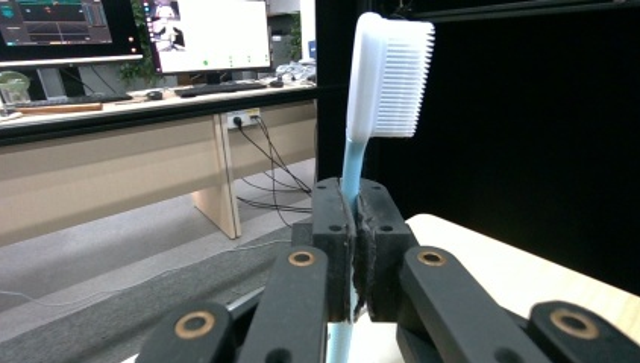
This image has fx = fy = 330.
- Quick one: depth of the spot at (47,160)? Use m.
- 1.12 meters.
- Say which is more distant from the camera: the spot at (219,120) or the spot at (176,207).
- The spot at (176,207).
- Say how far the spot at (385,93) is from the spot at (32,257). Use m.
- 2.13 meters.
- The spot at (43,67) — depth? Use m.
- 1.35 meters.
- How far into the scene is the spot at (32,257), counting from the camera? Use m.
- 1.61 meters.
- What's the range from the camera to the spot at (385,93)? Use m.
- 0.08 meters.
